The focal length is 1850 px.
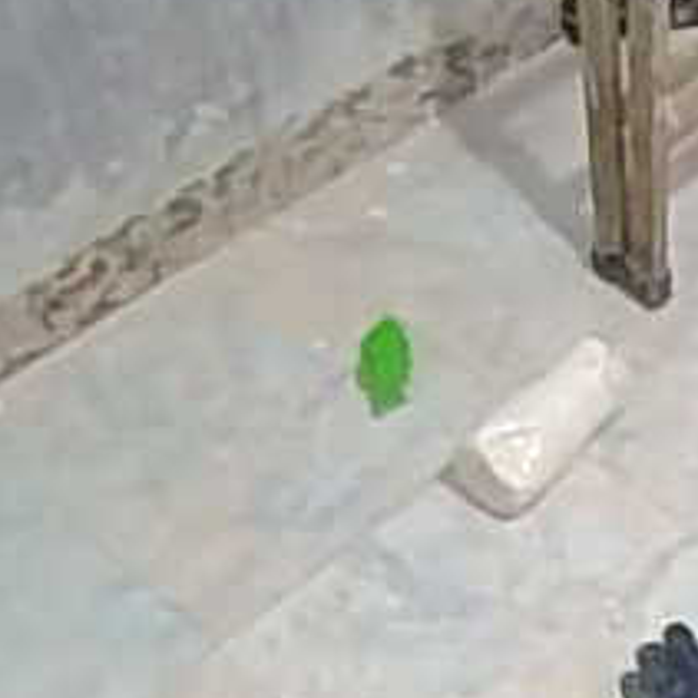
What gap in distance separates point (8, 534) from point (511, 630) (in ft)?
1.71

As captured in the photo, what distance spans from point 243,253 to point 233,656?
541 mm

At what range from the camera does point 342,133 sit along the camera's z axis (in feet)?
7.00

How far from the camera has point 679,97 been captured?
6.271 feet

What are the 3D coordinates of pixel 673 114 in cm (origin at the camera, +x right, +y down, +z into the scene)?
(33.1, -24.0, 190.0)

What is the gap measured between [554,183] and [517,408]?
18.06 inches

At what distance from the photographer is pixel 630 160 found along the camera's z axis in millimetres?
1870

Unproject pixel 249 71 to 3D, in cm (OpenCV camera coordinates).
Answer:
(-10.1, -28.8, 199.7)

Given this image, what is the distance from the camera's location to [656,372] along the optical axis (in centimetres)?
187.4

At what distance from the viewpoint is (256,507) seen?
1832 mm

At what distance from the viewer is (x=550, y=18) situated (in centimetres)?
221.7

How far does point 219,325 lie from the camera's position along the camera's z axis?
2.02m

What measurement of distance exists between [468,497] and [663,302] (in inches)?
12.75

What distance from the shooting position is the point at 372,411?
191.2 centimetres

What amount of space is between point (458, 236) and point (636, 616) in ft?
1.85

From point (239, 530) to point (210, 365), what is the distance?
0.24 meters

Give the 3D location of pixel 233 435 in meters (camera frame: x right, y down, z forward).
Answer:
(-0.117, 0.088, 1.903)

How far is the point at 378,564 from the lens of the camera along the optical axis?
1.77m
